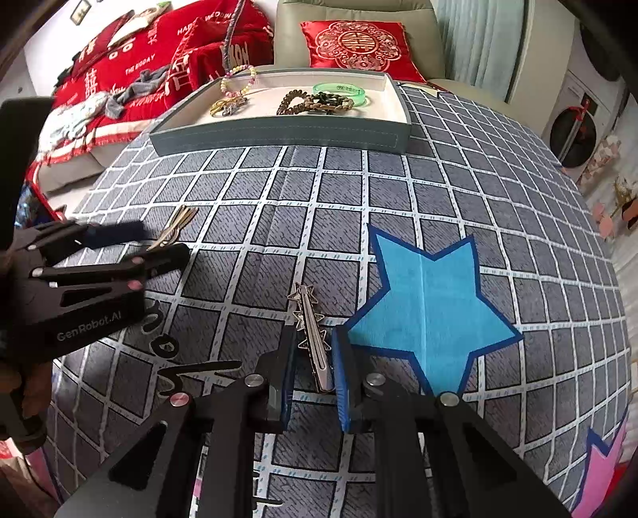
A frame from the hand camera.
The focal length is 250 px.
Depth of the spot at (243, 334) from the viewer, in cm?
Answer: Approximately 13.2 cm.
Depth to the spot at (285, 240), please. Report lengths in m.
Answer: Depth: 0.163 m.
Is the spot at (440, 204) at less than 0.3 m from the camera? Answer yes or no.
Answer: yes
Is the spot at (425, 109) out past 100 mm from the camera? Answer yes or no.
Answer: yes
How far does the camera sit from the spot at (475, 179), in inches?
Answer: The spot at (475, 179) sits about 7.8 in away.
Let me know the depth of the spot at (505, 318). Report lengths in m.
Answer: About 0.127 m.
